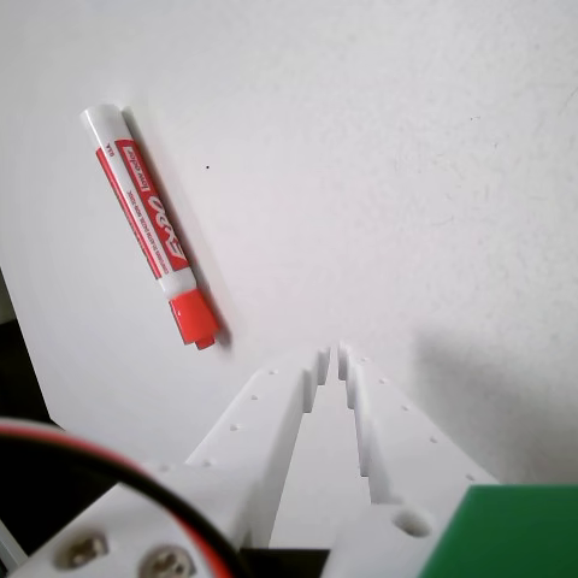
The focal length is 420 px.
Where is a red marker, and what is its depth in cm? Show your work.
Position in the image: (119, 155)
Endpoints: (96, 106), (208, 346)
Size in pixels = sqrt((208 - 96)**2 + (346 - 106)**2) = 265 px
True size ~ 12.1 cm
Distance from the camera = focal length * true size / size in pixels = 420 * 12.1 / 265 = 19.2 cm
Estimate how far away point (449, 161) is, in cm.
11.3
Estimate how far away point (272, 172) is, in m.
0.156
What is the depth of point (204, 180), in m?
0.180
